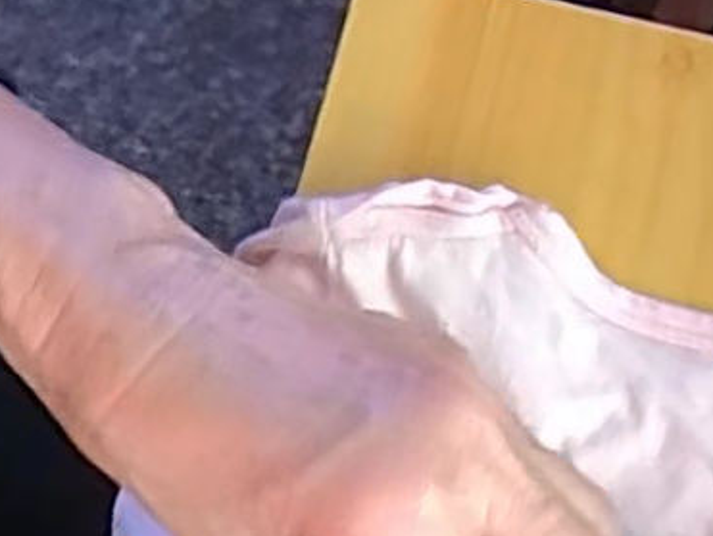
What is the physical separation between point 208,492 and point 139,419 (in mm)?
20

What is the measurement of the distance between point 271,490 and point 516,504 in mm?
46

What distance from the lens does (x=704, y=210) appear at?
36.4cm

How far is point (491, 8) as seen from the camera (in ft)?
1.173

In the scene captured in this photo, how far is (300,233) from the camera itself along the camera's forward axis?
1.040 feet

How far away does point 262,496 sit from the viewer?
227 millimetres

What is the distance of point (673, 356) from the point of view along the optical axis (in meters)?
0.318

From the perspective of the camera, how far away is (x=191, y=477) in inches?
9.24

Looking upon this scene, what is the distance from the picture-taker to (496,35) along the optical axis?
0.355 metres

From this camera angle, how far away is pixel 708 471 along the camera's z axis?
1.013 ft

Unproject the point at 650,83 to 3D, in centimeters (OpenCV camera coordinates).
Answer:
(8.1, -5.1, 35.6)

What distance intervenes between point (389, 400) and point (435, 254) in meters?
0.093

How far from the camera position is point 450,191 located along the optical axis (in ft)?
1.046

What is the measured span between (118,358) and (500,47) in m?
0.164

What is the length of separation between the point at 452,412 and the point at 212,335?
0.049 metres

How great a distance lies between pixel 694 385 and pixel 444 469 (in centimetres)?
11.6

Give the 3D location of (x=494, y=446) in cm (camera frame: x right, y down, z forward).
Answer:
(2.5, 3.3, 23.0)

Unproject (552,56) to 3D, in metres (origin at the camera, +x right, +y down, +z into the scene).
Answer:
(0.054, -0.058, 0.354)
